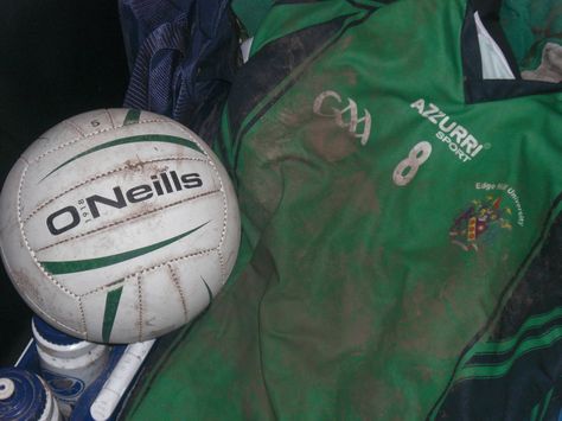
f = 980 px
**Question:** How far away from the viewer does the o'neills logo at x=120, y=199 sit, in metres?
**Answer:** It's 0.862 m away.

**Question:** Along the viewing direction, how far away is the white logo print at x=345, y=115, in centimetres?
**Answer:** Roughly 100.7 cm.

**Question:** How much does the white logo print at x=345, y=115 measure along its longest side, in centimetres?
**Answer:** Approximately 6.7 cm.

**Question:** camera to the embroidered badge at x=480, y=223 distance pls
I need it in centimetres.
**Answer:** 94.7 cm.

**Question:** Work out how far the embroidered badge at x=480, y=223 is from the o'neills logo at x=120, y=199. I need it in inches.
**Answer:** Roughly 13.6 in in a straight line.

